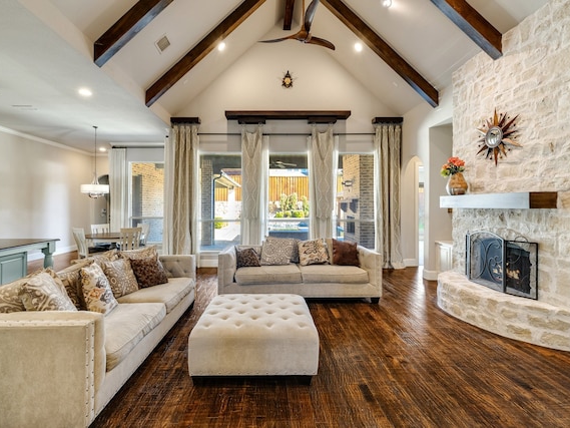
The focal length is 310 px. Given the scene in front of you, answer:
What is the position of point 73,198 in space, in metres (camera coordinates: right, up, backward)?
(-5.93, 0.42, -8.41)

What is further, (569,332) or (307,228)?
(307,228)

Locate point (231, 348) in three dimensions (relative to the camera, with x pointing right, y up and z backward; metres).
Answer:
(-0.39, -0.97, -2.21)

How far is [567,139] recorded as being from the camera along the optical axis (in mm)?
3011

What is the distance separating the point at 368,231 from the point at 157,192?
5.22m

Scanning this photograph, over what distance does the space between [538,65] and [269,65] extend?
4591 mm

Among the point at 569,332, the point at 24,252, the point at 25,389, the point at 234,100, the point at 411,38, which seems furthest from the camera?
the point at 234,100

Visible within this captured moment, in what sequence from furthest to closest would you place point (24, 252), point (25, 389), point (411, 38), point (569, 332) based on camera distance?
point (411, 38), point (24, 252), point (569, 332), point (25, 389)

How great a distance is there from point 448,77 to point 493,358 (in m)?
4.01

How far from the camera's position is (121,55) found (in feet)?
12.8

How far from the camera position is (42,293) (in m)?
1.92

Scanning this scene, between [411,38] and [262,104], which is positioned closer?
[411,38]

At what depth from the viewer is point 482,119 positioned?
13.3ft

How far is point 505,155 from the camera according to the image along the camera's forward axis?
12.1 feet

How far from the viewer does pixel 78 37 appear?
311 cm

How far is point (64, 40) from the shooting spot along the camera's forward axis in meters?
2.91

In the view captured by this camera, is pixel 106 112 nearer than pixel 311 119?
Yes

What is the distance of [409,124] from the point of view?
6.32m

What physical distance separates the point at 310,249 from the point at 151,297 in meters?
2.35

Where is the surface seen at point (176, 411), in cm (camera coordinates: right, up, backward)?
(-70, -127, -196)

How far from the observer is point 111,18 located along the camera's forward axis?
330cm

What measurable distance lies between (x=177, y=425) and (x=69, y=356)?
29.5 inches

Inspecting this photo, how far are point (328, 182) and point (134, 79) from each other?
3939 mm
